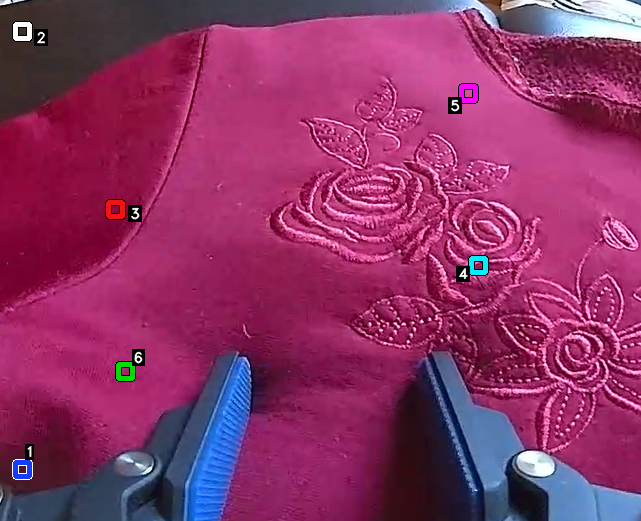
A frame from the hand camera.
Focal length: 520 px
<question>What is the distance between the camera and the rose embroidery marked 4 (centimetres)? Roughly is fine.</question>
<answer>roughly 13cm</answer>
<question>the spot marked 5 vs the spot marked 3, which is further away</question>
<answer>the spot marked 5</answer>
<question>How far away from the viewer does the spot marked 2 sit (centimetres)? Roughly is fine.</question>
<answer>roughly 31cm</answer>
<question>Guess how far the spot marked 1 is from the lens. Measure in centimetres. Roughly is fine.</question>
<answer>roughly 9cm</answer>
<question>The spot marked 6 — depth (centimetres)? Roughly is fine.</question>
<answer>roughly 11cm</answer>
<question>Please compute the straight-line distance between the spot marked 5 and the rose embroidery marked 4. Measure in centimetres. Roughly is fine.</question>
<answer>roughly 9cm</answer>
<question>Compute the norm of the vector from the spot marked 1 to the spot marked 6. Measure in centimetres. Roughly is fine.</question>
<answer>roughly 4cm</answer>
